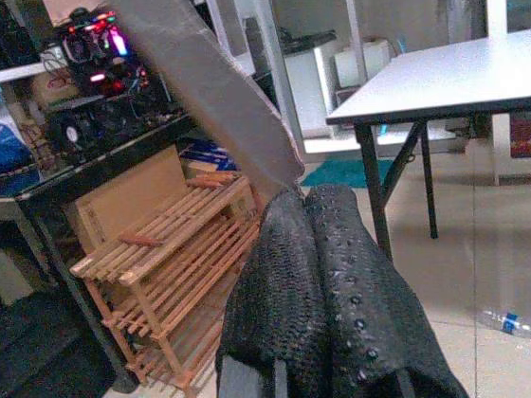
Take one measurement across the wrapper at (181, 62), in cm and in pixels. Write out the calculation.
Physical size ≈ 1.6 cm
Opposite edges: (164, 77), (211, 38)
Size in pixels = √((211 - 164)² + (77 - 38)²) = 61 px
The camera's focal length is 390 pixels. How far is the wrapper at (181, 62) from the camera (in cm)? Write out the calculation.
Depth = focal length × physical size / size in pixels = 390 × 1.6 / 61 = 10.2 cm
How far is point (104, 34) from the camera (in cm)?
141.0
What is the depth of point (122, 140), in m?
1.228
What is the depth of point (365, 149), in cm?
83.9
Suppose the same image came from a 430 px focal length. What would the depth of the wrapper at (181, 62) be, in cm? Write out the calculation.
Depth = focal length × physical size / size in pixels = 430 × 1.6 / 61 = 11.3 cm
